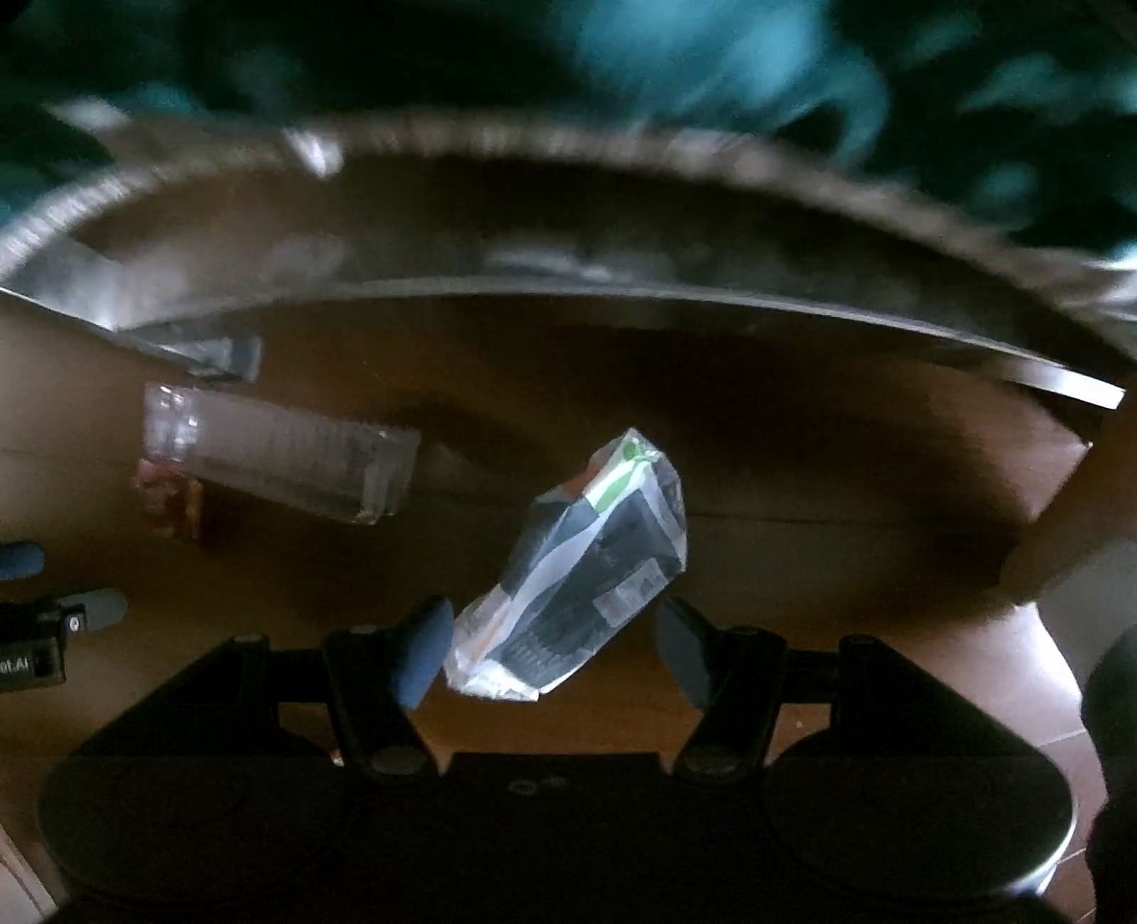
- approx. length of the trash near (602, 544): 4.9 in
